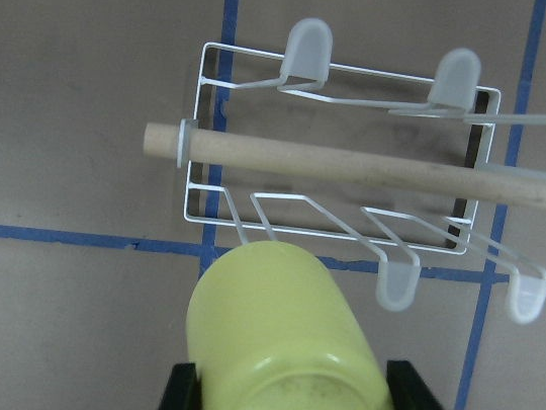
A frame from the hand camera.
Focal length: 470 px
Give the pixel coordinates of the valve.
There isn't a valve in this view.
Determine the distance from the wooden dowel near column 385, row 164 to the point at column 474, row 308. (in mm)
264 mm
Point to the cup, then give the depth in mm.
column 280, row 337, 133 mm
